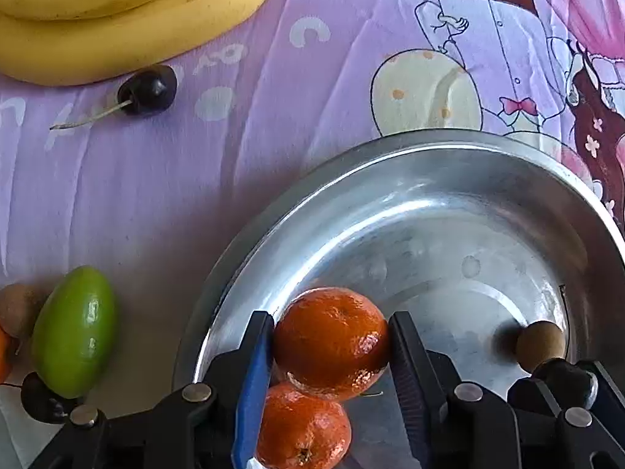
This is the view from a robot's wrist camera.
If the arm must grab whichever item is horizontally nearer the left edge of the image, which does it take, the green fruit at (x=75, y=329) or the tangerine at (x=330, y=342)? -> the green fruit
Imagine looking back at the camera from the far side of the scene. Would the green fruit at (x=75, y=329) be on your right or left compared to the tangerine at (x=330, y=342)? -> right
